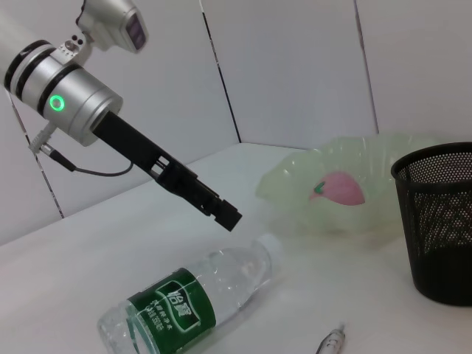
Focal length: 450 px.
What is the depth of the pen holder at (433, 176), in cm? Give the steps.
Real span ≈ 12.4 cm
Opposite edges: (431, 147), (431, 299)
Span in pixels = 299 - 147 = 152 px
Distance = focal length · real span / span in pixels = 450 · 12.4 / 152 = 36.7 cm
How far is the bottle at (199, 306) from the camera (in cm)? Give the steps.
Real span ≈ 5.7 cm
Opposite edges: (178, 269), (211, 328)
Span in pixels = √((211 - 178)² + (328 - 269)²) = 68 px
Distance = focal length · real span / span in pixels = 450 · 5.7 / 68 = 37.7 cm
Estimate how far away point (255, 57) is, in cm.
82.3
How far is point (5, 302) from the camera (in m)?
0.576
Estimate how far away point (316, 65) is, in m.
0.697
